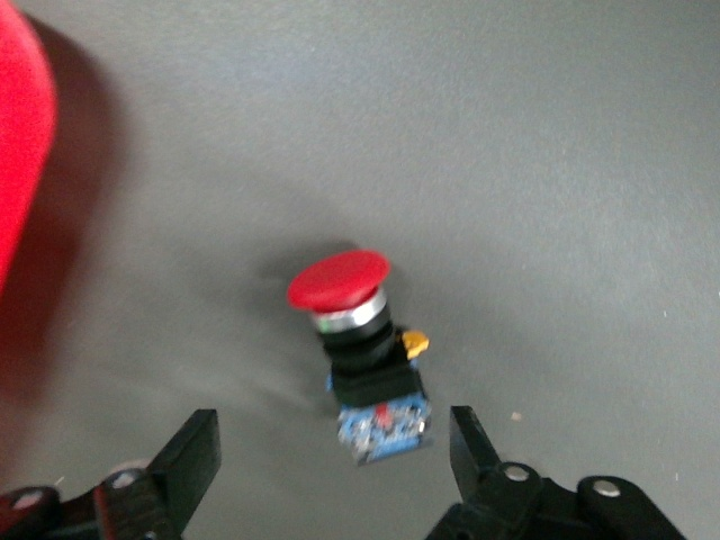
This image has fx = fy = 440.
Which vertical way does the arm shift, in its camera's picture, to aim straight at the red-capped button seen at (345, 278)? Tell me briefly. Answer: Needs to go up.
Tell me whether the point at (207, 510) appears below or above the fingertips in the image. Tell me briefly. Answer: In the image, the point at (207, 510) is below the fingertips.
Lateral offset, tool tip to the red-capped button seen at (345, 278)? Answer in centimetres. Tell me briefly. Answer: 0.4 cm right to line up with the red-capped button seen at (345, 278).
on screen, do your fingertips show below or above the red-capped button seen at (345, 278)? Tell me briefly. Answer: In the image, the fingertips are below the red-capped button seen at (345, 278).
